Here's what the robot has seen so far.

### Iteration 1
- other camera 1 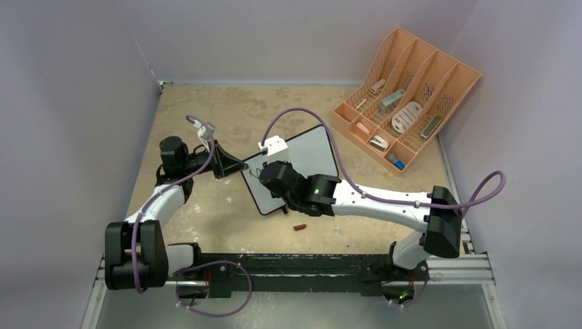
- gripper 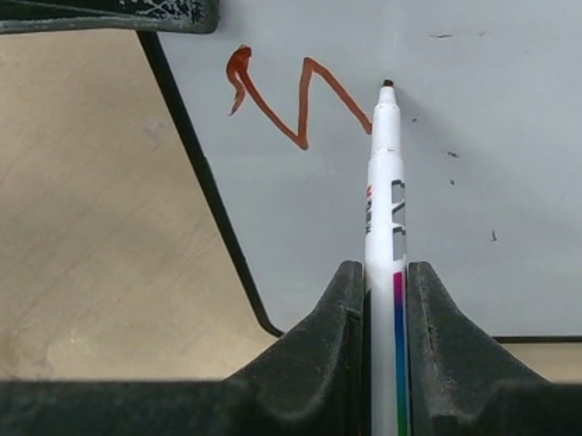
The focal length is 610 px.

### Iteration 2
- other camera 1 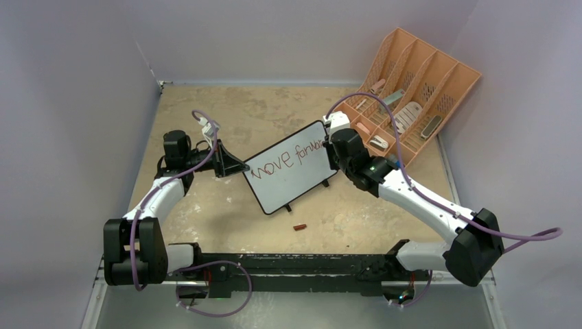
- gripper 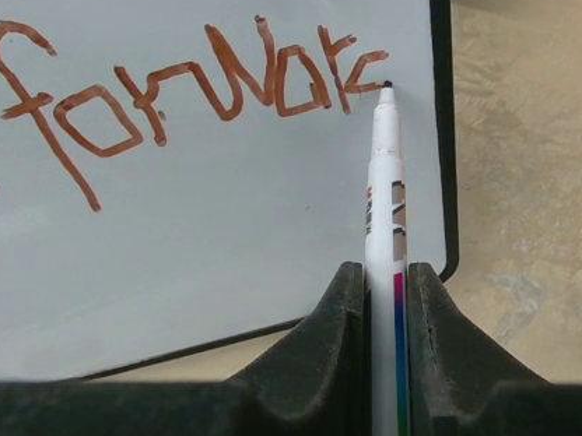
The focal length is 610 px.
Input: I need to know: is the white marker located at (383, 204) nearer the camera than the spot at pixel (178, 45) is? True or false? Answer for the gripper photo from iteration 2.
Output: true
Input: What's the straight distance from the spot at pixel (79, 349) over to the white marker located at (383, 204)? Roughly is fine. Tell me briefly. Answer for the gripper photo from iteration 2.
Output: About 18 cm, straight-line.
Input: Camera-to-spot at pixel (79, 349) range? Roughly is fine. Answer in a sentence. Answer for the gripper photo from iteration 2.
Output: That's 27 cm.
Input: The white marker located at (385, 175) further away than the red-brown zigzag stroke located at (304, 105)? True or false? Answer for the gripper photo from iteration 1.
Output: false
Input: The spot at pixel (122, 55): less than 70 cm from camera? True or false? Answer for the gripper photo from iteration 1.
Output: true
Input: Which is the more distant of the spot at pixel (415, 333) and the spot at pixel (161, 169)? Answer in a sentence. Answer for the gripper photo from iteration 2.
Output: My answer is the spot at pixel (161, 169).
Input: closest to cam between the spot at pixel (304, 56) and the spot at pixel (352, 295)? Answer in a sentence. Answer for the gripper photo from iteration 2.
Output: I'd say the spot at pixel (352, 295).
